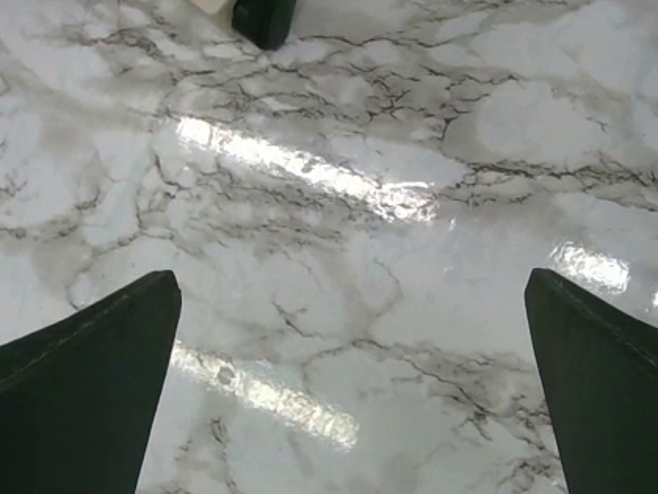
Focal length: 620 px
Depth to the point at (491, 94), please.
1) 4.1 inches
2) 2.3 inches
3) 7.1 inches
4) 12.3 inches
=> 4) 12.3 inches
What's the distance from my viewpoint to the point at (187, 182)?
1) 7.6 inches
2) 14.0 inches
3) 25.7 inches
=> 2) 14.0 inches
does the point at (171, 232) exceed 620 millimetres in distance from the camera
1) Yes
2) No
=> 2) No
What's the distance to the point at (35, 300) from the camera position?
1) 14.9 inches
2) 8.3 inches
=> 1) 14.9 inches
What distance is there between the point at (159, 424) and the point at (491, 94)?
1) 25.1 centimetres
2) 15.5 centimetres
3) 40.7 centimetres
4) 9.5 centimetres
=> 1) 25.1 centimetres
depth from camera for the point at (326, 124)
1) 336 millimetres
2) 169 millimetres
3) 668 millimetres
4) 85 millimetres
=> 1) 336 millimetres
